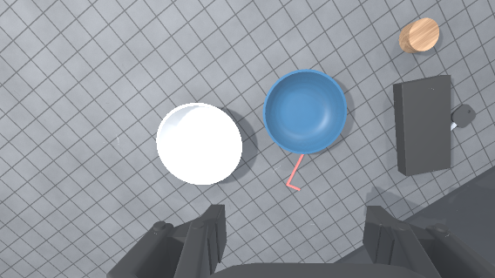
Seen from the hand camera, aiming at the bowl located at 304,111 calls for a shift up.
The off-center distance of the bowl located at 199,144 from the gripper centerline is 4.4 in to the left.
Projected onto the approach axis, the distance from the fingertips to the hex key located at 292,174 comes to 8.5 in.
